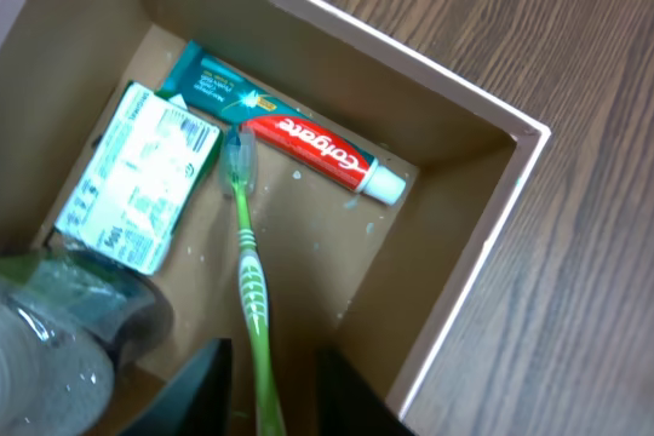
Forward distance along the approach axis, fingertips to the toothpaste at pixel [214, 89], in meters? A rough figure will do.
0.16 m ahead.
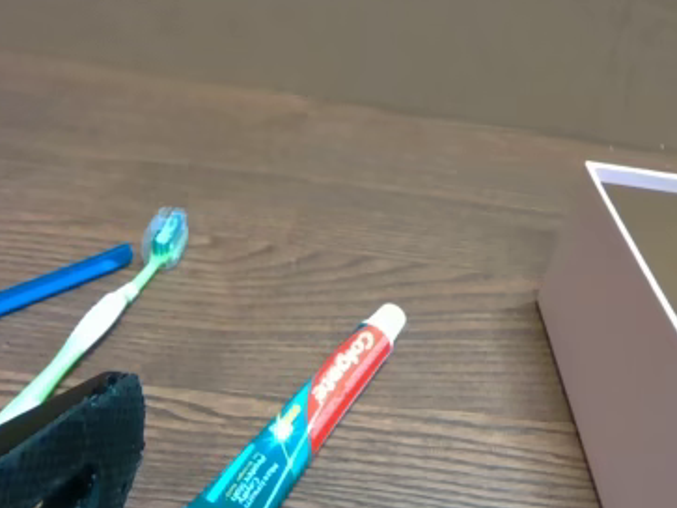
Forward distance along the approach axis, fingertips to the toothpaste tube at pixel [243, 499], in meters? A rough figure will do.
0.09 m ahead.
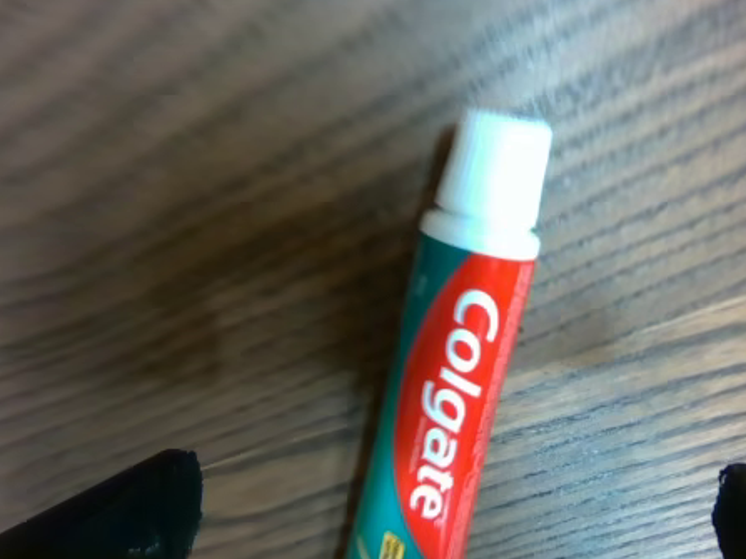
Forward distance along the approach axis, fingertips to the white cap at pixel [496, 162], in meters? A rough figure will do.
0.02 m ahead.
